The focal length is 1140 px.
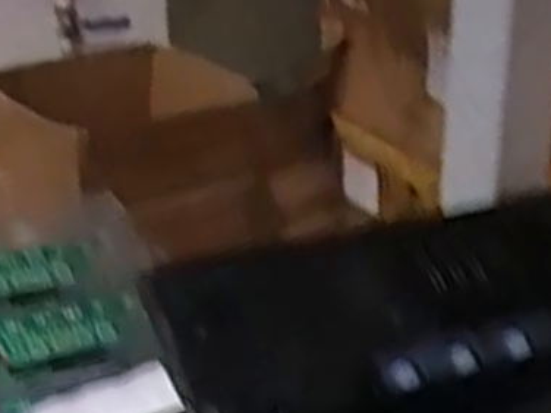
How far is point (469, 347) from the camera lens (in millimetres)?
352

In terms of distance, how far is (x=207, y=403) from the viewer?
30.6 centimetres

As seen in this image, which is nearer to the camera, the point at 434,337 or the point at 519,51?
the point at 434,337

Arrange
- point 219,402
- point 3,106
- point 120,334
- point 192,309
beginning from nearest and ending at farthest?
point 219,402 < point 192,309 < point 120,334 < point 3,106

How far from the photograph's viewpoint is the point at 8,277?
35.89 inches

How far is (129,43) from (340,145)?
1.291ft

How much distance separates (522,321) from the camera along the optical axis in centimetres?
36.7

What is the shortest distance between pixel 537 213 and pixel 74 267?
1.957 ft

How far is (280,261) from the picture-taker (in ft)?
1.15

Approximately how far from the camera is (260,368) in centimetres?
31.7

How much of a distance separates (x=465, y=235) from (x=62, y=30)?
1413 millimetres

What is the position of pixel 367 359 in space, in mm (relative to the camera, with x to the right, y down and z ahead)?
(26, 44, 326)

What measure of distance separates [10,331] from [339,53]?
105.1cm

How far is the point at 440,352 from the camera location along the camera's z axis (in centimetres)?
35.0

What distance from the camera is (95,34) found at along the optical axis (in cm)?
175.7

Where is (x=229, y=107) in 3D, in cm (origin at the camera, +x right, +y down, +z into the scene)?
(-6.6, -14.1, 163.5)

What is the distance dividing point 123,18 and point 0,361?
97.8cm

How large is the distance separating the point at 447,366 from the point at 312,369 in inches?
1.87

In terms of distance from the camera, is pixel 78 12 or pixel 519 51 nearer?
pixel 519 51

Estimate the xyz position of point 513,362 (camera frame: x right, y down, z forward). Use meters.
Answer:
(0.074, 0.049, 0.350)

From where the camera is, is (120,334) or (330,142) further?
(330,142)

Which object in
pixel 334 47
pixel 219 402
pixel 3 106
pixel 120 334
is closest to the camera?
pixel 219 402

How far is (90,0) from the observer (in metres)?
1.65
